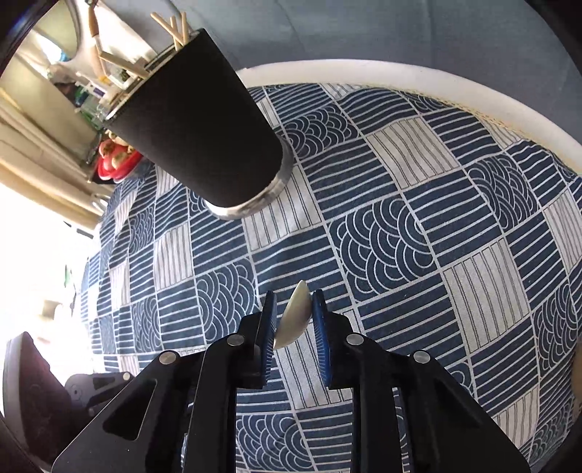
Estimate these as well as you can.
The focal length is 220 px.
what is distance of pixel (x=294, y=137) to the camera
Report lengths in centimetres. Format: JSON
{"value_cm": 23.6}
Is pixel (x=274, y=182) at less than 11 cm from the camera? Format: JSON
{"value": false}
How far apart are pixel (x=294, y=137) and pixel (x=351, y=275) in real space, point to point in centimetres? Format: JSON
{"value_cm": 16.5}
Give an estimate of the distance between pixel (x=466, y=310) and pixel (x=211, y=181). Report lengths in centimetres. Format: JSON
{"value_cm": 23.4}
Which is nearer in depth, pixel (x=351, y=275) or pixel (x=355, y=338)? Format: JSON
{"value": "pixel (x=355, y=338)"}
